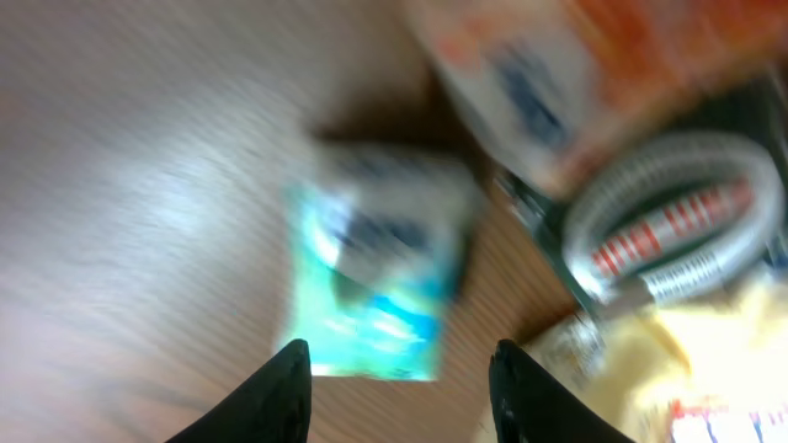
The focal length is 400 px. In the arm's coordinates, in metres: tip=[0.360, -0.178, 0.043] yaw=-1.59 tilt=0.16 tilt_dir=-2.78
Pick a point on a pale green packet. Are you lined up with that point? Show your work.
Pale green packet: at (384, 208)
Where the gripper would land: (388, 287)
Gap right in the image ≈ -0.001 m
Gap up in the image ≈ 0.019 m
Image right, in the arm's axes = (cos(yaw), sin(yaw)) = (cos(-1.59), sin(-1.59)) = (-0.019, -1.000)
Image up, in the arm's axes = (-sin(yaw), cos(yaw)) = (1.000, -0.019)
Move = gap right · image right + gap up · image up = -0.001 · (-0.019, -1.000) + 0.019 · (1.000, -0.019) = (0.019, 0.001) m
Goal = tip + move = (0.360, -0.178) + (0.019, 0.001) = (0.379, -0.177) m
Length of the move = √(0.019² + 0.001²) = 0.019 m
Lined up (within 0.02 m)? 0.019 < 0.02, so yes
